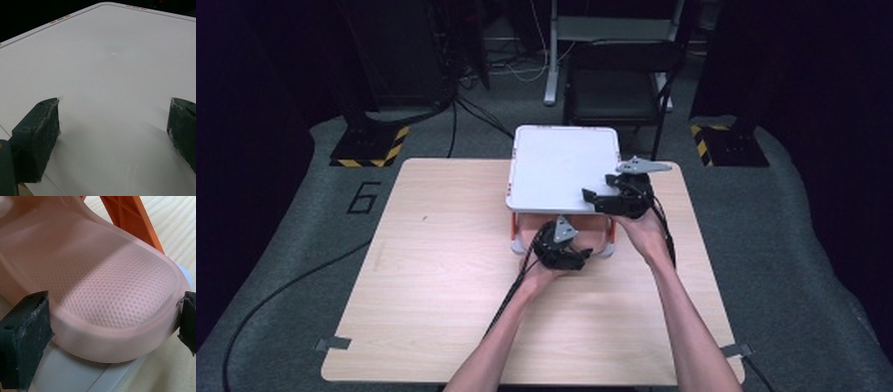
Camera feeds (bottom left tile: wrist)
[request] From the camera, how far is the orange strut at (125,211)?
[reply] Roughly 0.159 metres.
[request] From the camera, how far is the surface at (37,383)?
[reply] Roughly 0.116 metres.
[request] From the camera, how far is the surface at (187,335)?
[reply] Roughly 0.092 metres.
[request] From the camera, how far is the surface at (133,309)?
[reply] Roughly 0.091 metres.
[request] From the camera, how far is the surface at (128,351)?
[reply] Roughly 0.090 metres.
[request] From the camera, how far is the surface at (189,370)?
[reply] Roughly 0.121 metres.
